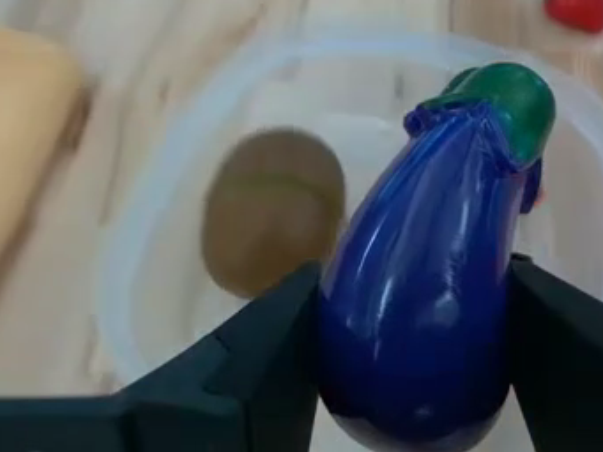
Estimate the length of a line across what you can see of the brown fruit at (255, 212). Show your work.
Physical size: about 4.8 cm
Edge pixels: (204, 212), (342, 212)
Size in the image = 342 - 204 = 138 px
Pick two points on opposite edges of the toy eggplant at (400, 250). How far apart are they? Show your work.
Physical size: about 2.6 cm
Edge pixels: (340, 240), (506, 269)
Size in the image = sqrt((506 - 340)^2 + (269 - 240)^2) = 169 px
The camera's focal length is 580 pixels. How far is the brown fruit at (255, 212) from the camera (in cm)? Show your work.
Depth = focal length * physical size / size in the image = 580 * 4.8 / 138 = 20.2 cm
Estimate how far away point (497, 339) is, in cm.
8.7
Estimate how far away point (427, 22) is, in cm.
30.4
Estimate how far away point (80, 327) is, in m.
0.228
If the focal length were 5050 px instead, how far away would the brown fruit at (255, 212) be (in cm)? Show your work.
Depth = focal length * physical size / size in the image = 5050 * 4.8 / 138 = 175.7 cm
